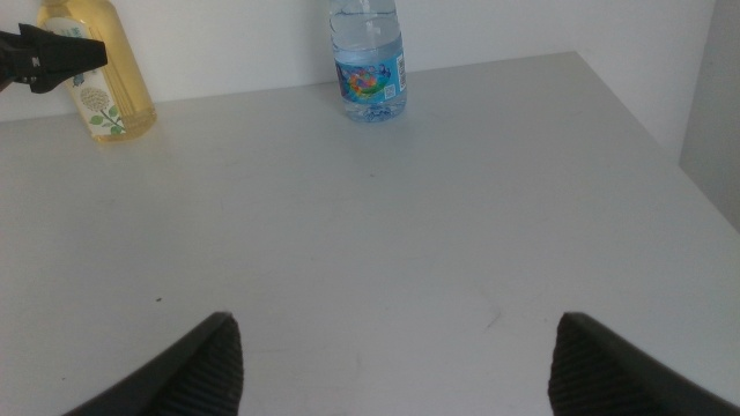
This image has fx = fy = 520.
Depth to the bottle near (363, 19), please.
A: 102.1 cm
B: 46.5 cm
B
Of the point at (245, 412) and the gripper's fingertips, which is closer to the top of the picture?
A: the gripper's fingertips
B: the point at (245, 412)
A
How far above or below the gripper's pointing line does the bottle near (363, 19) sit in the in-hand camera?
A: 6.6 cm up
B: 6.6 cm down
A
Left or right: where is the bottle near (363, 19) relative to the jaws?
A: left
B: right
A
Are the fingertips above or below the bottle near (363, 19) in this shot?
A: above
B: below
B
